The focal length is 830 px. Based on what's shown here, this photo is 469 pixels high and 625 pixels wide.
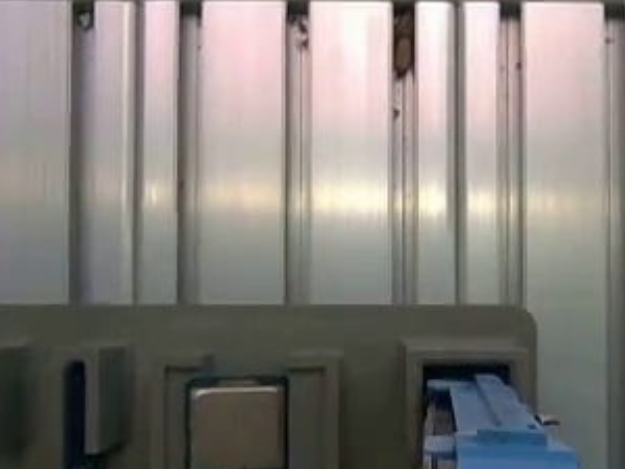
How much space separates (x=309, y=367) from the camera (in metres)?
0.294

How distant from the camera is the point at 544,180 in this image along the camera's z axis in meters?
0.303

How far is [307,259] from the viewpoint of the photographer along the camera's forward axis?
0.312 metres

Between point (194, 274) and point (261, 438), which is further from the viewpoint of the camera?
point (194, 274)

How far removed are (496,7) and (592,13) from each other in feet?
0.120

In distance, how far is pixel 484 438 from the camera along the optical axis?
133 millimetres

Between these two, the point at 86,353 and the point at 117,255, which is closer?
the point at 86,353

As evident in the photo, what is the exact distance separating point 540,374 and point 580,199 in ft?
0.220

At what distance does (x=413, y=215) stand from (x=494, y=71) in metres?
0.062

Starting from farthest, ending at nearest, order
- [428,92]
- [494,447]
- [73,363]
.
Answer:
[428,92]
[73,363]
[494,447]

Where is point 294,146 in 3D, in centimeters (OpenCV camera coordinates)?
(-0.6, -3.3, 31.8)

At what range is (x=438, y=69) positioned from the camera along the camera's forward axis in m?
0.312

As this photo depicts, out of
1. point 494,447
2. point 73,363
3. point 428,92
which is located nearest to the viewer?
point 494,447

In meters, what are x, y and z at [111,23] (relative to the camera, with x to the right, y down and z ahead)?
(-0.074, -0.078, 0.328)

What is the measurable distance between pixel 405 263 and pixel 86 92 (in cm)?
13.6

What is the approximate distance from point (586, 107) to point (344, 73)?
0.092 metres

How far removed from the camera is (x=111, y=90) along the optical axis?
0.326 metres

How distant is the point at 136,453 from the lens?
0.300m

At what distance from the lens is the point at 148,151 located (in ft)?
1.057

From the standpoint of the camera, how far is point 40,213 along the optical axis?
1.065 ft

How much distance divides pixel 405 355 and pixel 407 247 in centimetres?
5.0

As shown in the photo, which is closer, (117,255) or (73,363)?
(73,363)

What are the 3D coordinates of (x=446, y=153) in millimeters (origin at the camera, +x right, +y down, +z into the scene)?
(51, -30, 309)
